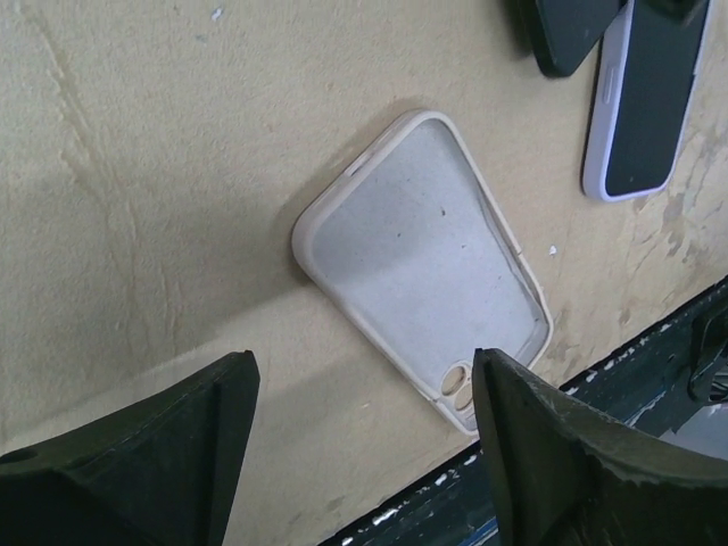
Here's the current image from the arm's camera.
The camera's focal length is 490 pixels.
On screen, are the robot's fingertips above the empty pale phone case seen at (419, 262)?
no
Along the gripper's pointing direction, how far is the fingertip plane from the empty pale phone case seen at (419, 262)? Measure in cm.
5.9
